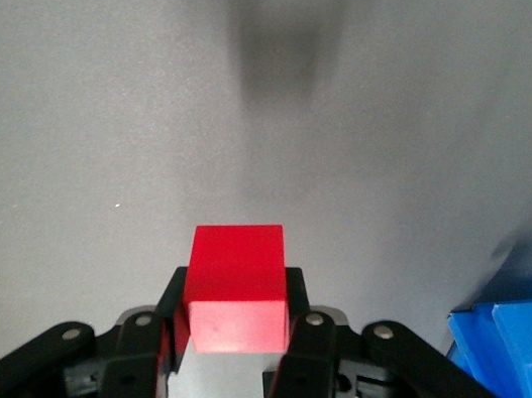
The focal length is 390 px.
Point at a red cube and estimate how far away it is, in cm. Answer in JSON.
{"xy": [236, 287], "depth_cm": 13.2}
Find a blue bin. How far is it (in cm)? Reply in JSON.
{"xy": [520, 342], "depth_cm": 27.9}
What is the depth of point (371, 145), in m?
0.237
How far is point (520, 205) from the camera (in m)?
0.277
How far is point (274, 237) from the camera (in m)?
0.150
